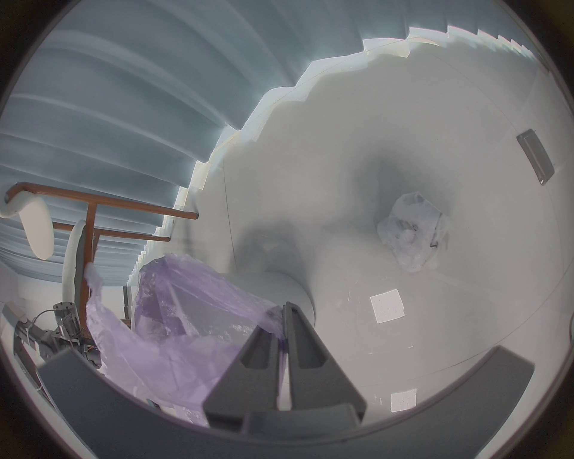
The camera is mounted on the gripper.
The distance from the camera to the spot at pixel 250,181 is seventeen inches.
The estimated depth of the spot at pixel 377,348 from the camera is eight inches.
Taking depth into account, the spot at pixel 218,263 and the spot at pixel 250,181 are eleven inches apart.
